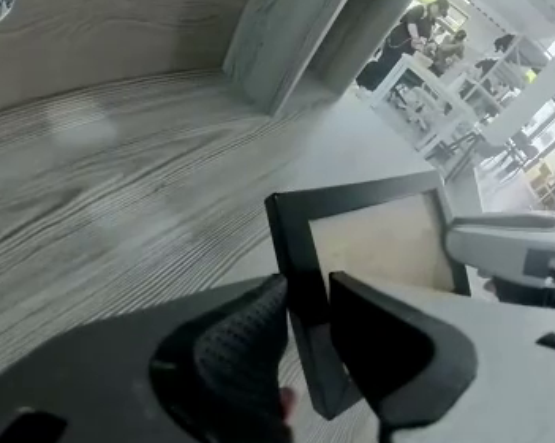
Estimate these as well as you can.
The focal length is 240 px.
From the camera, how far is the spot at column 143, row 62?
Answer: Looks like 232 mm.
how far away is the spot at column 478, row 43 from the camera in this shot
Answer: About 1966 mm.
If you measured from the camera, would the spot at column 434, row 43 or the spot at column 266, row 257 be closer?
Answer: Should be the spot at column 266, row 257.
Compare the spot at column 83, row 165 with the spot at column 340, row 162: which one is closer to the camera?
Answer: That's the spot at column 83, row 165.
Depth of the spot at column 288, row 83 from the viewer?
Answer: 275 mm.
